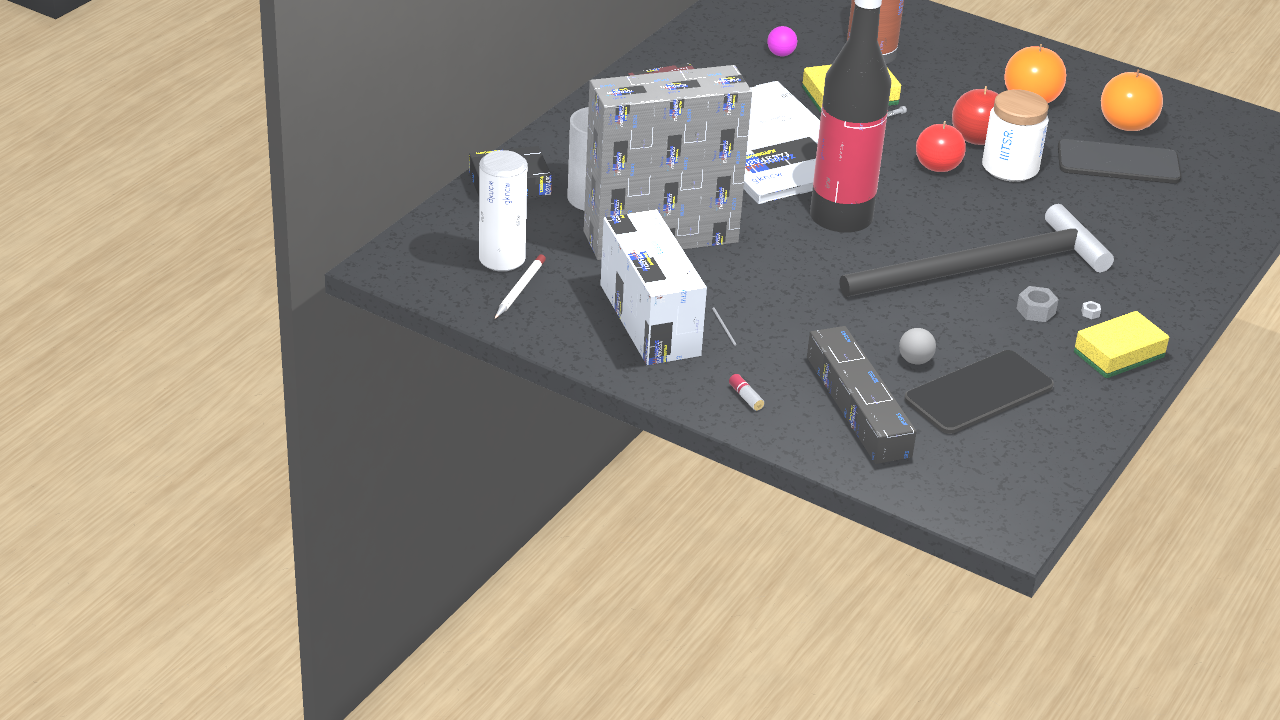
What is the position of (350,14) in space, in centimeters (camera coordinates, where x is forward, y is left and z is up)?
(241.6, 31.9, 38.1)

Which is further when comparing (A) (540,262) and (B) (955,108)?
(B) (955,108)

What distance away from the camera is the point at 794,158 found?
2.700m

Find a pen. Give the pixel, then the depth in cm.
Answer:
[521,284], 246.3 cm

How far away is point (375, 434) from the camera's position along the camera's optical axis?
279.7 cm

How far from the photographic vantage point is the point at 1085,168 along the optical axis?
2723 millimetres

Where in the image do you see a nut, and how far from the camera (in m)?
[1091,310], 2.475 m

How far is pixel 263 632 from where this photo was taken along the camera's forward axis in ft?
10.268

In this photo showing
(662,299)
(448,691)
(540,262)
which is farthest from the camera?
(448,691)

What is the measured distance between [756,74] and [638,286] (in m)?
0.634

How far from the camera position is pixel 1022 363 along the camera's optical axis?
2.391 metres

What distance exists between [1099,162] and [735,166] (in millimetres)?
522

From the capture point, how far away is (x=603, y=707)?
3.045m

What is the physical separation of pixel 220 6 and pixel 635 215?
7.906 feet

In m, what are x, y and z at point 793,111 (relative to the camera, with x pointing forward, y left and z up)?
(2.791, -0.195, 0.316)

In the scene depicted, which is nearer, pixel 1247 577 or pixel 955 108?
pixel 955 108

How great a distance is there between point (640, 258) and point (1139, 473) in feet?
4.683

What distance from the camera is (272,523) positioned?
3.316 metres

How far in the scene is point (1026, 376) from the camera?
2373 mm
